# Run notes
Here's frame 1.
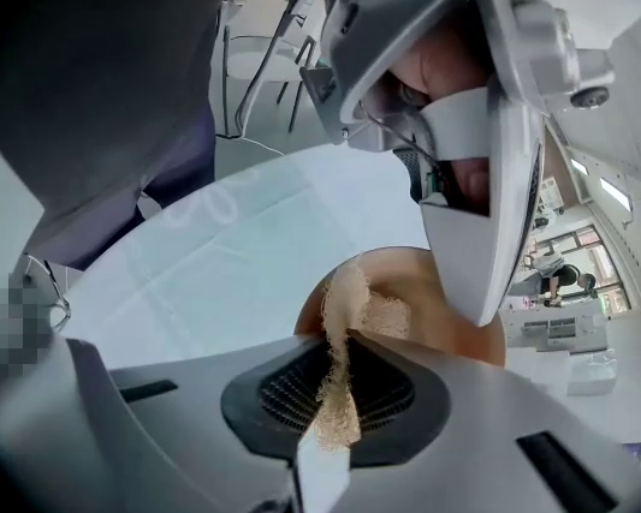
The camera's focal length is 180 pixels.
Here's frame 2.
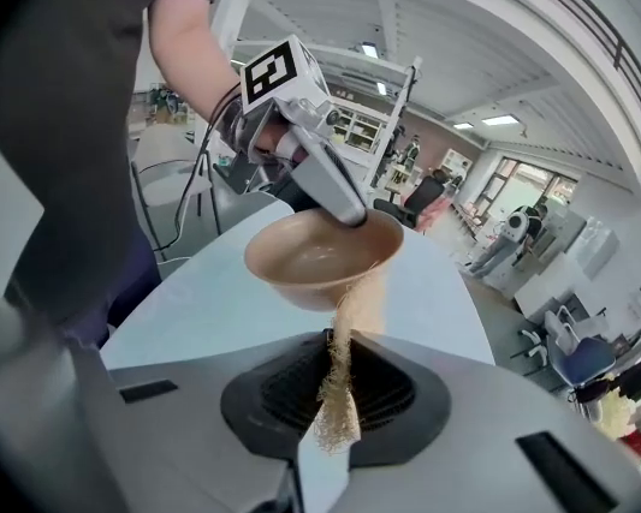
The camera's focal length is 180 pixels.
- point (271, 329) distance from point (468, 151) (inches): 256.7
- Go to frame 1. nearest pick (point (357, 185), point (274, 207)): point (274, 207)
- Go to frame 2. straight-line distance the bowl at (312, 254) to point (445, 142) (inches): 239.9
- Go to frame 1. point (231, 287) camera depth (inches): 10.0
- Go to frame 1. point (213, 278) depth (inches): 9.9
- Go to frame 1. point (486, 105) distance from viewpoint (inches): 1.1
